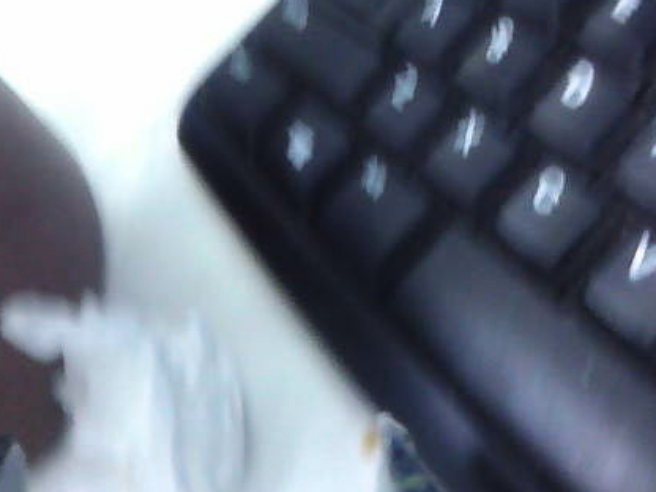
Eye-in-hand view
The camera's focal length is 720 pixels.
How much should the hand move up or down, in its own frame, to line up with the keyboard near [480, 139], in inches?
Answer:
up: 0.5 in
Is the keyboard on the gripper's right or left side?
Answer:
right
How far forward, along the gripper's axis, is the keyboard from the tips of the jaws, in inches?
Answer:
roughly 2.4 in
